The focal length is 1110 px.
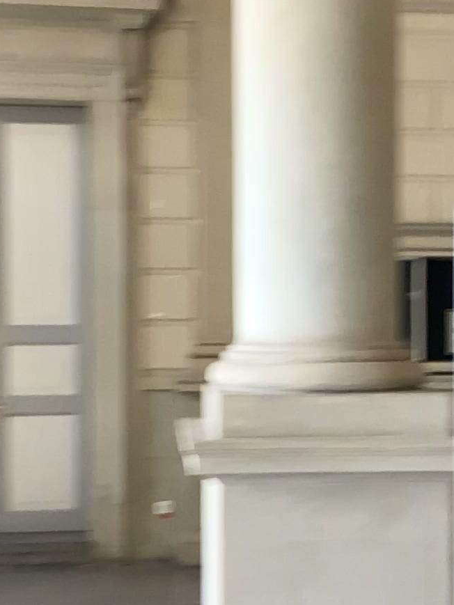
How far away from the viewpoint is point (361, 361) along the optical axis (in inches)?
134

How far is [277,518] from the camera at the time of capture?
129 inches

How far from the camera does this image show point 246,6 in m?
3.46

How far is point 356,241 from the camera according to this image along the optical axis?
11.3 ft

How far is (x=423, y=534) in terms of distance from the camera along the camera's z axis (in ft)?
10.9

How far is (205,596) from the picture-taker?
326cm

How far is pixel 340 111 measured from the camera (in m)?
3.44

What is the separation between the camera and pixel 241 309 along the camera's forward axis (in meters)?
3.45

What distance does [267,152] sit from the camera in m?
3.41
